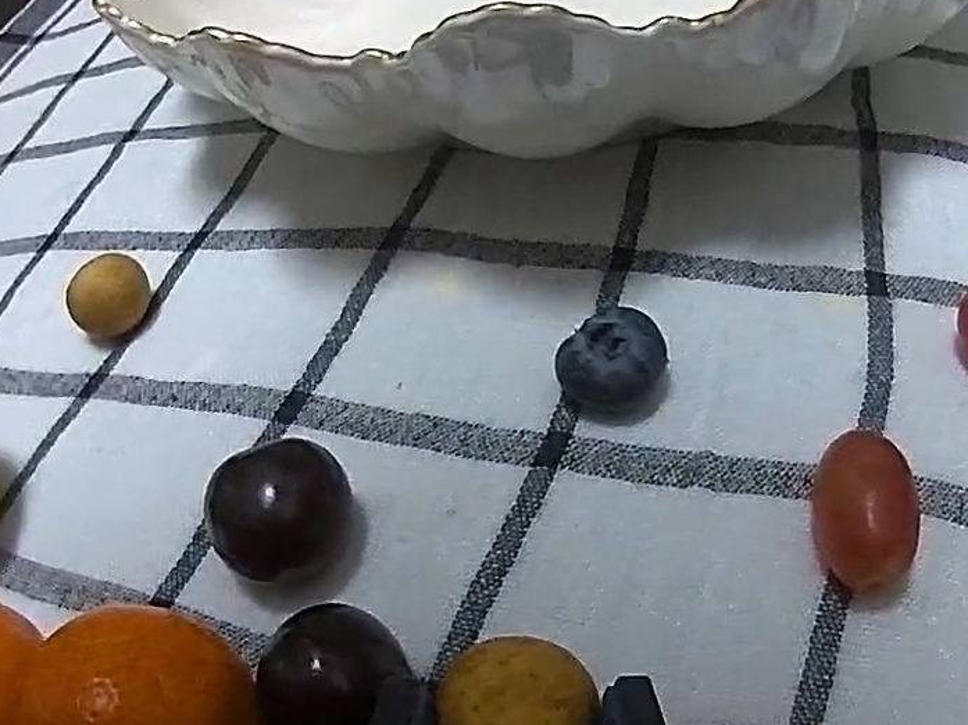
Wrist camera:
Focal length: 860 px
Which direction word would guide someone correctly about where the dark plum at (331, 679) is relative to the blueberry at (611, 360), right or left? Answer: Left
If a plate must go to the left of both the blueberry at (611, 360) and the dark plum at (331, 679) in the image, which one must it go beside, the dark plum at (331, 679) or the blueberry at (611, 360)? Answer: The dark plum
